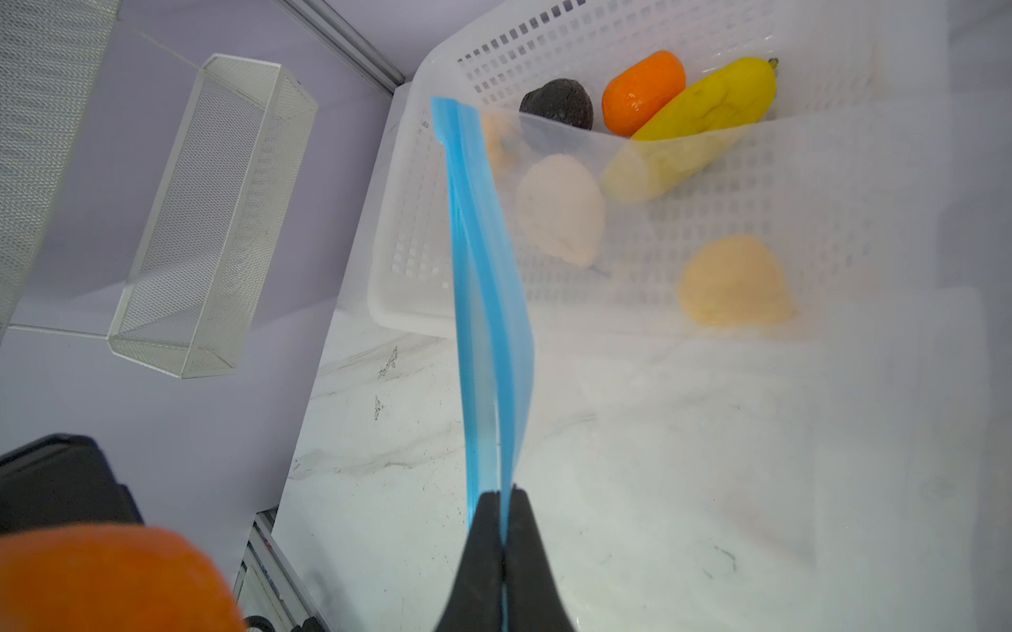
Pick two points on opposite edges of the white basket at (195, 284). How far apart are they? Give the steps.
Real size ≈ 15.5 cm
Edges: (156, 195), (277, 237)
Size in pixels = √((277 - 156)² + (237 - 195)²) = 128 px
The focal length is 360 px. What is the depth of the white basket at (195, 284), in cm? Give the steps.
Distance from the camera = focal length · real size / size in pixels = 360 · 15.5 / 128 = 43.6 cm
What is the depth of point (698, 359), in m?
0.25
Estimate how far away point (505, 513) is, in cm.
8.1
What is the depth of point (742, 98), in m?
0.23
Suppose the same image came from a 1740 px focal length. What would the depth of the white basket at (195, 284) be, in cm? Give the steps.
Distance from the camera = focal length · real size / size in pixels = 1740 · 15.5 / 128 = 210.7 cm
